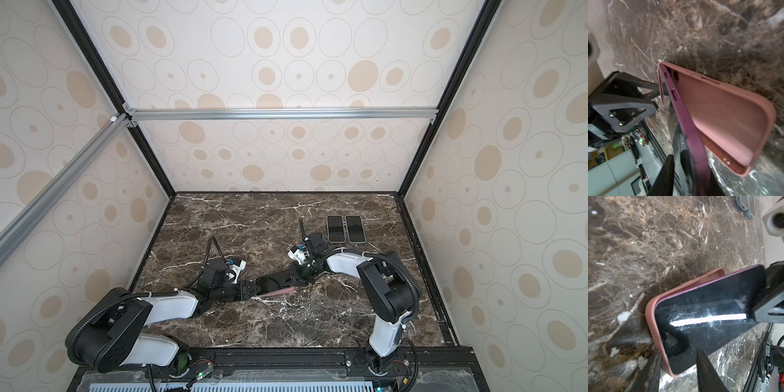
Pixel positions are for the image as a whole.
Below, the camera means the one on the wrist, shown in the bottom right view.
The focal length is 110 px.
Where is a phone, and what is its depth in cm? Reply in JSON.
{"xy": [701, 318], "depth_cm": 10.9}
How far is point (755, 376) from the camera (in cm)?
30.3
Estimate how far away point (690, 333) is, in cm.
10.4
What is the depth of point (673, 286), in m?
0.119
